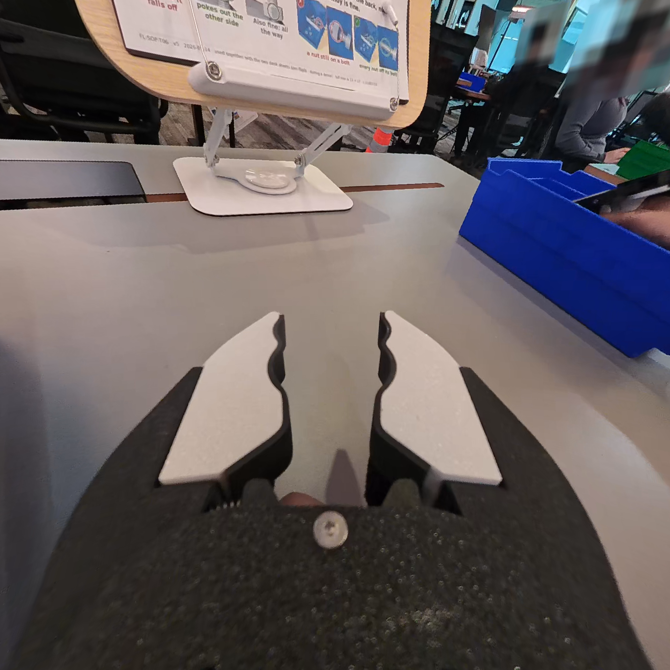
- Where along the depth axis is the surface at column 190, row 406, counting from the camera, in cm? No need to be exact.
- Looks like 8 cm.
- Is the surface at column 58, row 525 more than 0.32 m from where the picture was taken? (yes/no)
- No
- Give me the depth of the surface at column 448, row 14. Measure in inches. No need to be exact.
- Estimated at 153 in.
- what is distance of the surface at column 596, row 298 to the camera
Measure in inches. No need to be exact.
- Around 12 in.
